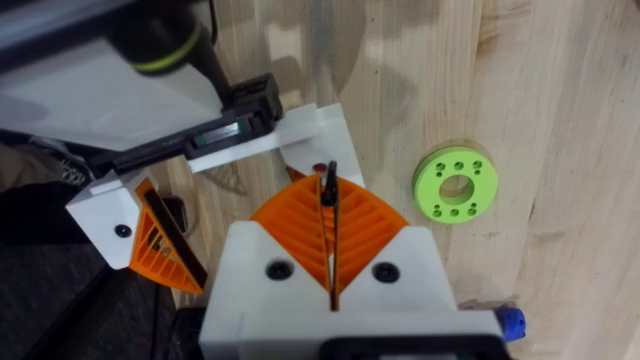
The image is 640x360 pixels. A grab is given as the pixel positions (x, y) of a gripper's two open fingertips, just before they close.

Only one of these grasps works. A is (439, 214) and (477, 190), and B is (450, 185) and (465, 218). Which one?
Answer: B

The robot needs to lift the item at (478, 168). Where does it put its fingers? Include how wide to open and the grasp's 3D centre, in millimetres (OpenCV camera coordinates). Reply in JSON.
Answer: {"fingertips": [[409, 208], [448, 184]], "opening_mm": 51, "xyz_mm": [117, 24, 411]}

